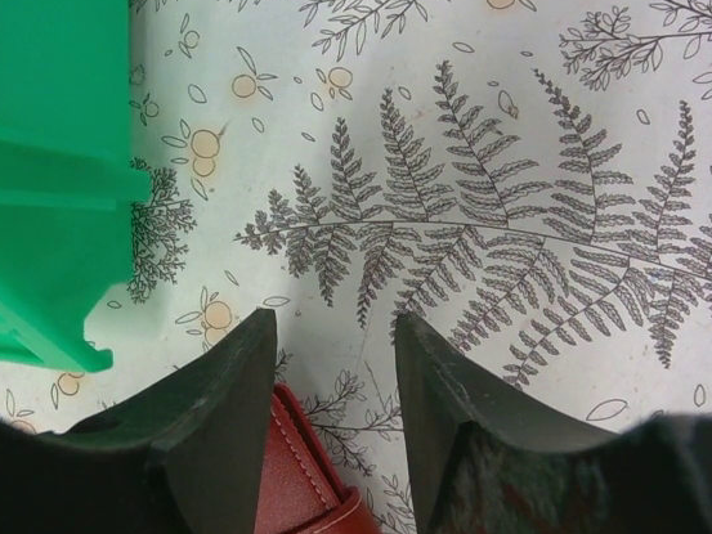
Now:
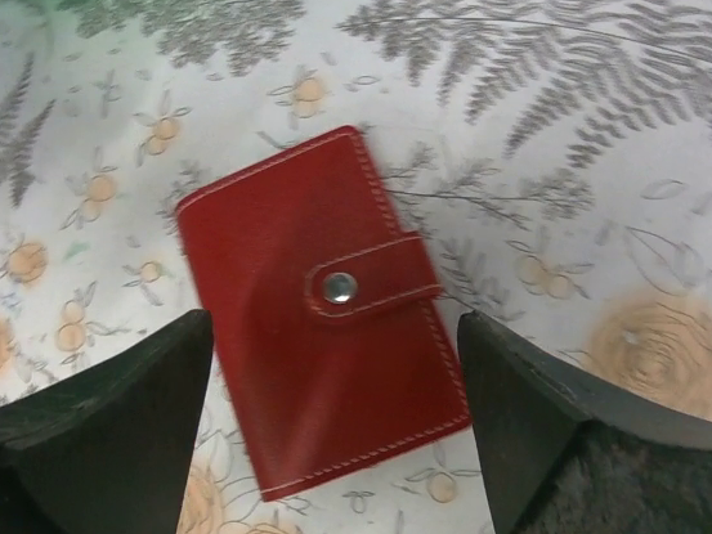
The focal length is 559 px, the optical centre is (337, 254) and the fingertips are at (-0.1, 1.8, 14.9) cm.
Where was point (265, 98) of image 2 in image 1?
[173, 327]
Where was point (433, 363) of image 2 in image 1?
out of view
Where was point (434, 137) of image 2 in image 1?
[359, 364]
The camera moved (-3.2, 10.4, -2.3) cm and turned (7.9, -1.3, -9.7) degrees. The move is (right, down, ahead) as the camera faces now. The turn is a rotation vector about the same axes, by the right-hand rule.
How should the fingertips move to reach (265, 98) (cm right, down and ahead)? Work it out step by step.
Match in image 1: (173, 327)
Lens distortion: small
Without the rotation = (173, 327) rotated by (-7.9, 1.3, 9.7) degrees = (166, 378)
Disparity in y = 378 - 98 = 280 px
Pixels from centre = 378 - 254 = 124 px
Depth = (focal length · move down - pixels from centre · move ahead) / disparity = (559 · 10.4 - 124 · (-2.3)) / 280 = (5813.6 - (-285.2)) / 280 = 6098.8 / 280 = 21.8 cm
Right of the camera = (x - centre x) · depth / focal length = (265 - 337) · 21.8 / 559 = -2.8 cm
Down from the camera = (y - centre y) · depth / focal length = (98 - 254) · 21.8 / 559 = -6.1 cm
Offset = (right, down, depth) - fingertips = (-2.8, -6.1, 21.8) - (-0.1, 1.8, 14.9) = (-2.7, -7.9, 6.9) cm
Is that point where the fingertips would close? no
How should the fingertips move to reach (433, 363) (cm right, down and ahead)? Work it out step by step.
Match in image 1: out of view, so can't triangulate
Estimated depth ≈ 16.8 cm
Right of the camera = (x - centre x) · depth / focal length = (433 - 337) · 16.8 / 559 = 2.9 cm
Down from the camera = (y - centre y) · depth / focal length = (363 - 254) · 16.8 / 559 = 3.3 cm
Offset = (right, down, depth) - fingertips = (2.9, 3.3, 16.8) - (-0.1, 1.8, 14.9) = (3.0, 1.5, 1.9) cm
Is that point where the fingertips would close? no
